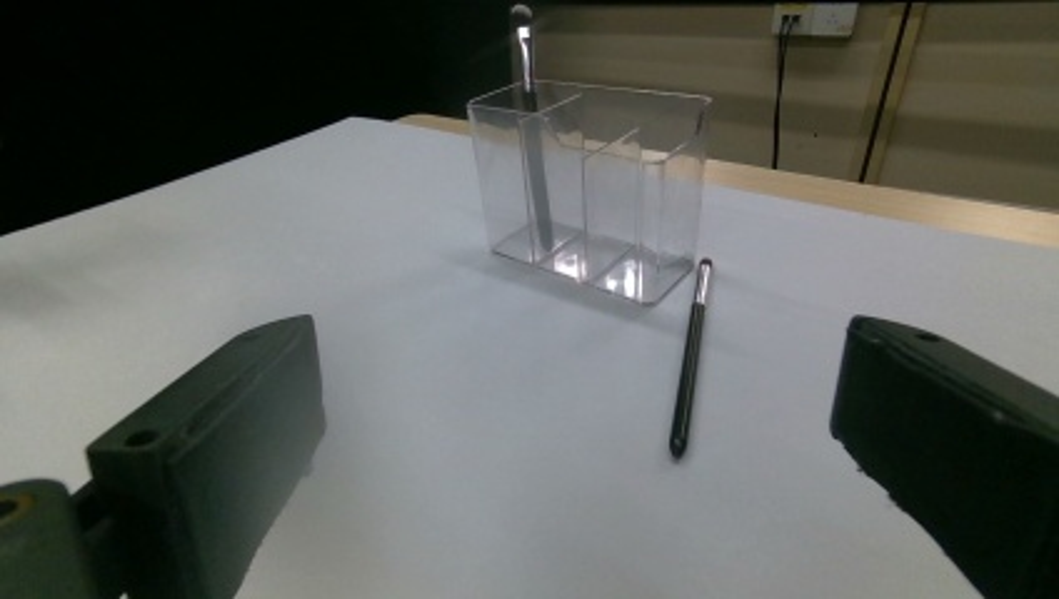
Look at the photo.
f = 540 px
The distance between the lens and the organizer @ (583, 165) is 27.8 centimeters.
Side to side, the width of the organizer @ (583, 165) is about 13.0 centimeters.
